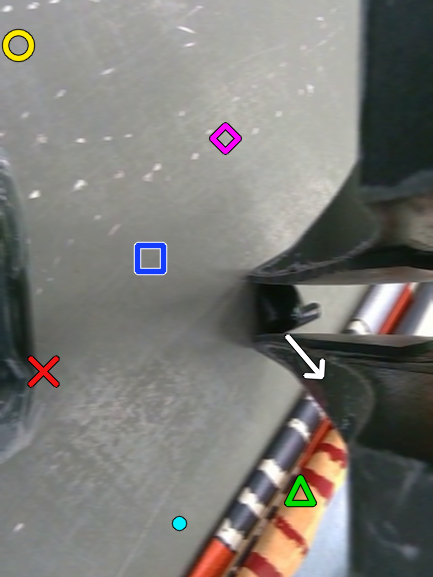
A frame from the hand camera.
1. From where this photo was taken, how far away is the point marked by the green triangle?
14.5 cm
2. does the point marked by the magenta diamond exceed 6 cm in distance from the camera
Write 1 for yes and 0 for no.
1
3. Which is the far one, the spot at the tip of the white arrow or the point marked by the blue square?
the point marked by the blue square
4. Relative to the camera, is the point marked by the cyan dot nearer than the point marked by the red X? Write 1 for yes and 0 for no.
0
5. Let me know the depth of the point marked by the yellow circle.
10.1 cm
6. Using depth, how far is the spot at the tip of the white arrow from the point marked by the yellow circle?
10.0 cm
